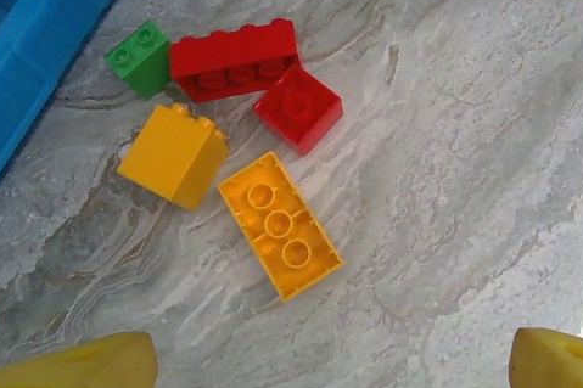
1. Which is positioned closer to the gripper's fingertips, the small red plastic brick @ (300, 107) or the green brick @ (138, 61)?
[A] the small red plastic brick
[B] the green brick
A
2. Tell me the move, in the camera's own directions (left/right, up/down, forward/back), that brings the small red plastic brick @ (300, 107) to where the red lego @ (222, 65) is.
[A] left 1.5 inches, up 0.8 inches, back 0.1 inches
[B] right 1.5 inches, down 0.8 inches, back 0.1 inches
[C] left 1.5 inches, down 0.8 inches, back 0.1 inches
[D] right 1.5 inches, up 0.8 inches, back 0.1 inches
A
